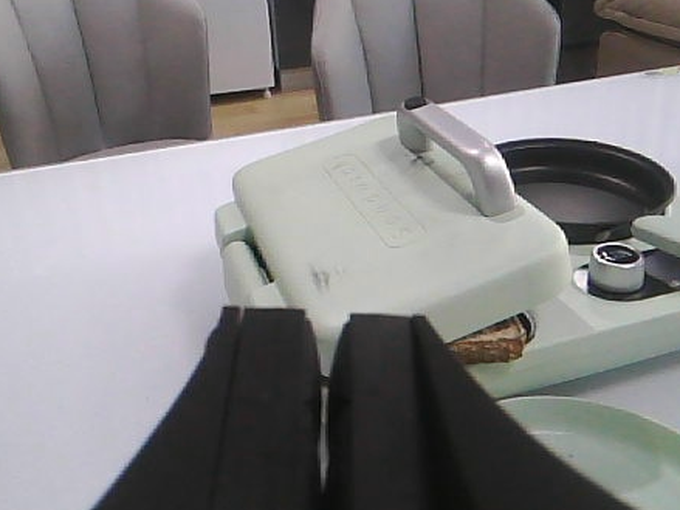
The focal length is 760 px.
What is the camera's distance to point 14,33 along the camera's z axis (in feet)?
5.09

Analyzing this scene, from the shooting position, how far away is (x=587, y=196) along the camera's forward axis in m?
0.63

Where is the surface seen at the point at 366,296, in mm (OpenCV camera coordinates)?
(15, 23, 432)

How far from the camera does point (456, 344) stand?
43.8cm

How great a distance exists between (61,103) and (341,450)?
1.73 m

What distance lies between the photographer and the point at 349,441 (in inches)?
3.55

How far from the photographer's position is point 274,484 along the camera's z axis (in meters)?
0.08

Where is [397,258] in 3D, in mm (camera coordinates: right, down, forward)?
(34, 2, 456)

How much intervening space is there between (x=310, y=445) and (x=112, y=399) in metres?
0.47

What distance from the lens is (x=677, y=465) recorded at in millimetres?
437

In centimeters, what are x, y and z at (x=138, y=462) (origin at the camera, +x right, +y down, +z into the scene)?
(-2.1, 2.1, 8.0)

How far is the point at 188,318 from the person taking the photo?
0.61 m

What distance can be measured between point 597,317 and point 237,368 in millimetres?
419

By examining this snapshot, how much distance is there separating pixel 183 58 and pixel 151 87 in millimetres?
114

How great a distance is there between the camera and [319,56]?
1.34 metres

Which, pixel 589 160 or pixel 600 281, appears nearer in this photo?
pixel 600 281

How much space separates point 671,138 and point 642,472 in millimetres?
543

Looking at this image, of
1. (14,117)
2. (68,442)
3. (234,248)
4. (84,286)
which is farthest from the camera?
(14,117)

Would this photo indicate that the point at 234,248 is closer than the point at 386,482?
No

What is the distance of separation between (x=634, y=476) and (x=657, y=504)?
0.068 feet

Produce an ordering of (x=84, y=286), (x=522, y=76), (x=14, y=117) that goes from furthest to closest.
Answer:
1. (x=14, y=117)
2. (x=522, y=76)
3. (x=84, y=286)

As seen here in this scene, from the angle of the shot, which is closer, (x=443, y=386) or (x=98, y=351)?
(x=443, y=386)

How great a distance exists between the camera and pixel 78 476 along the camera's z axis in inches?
18.43
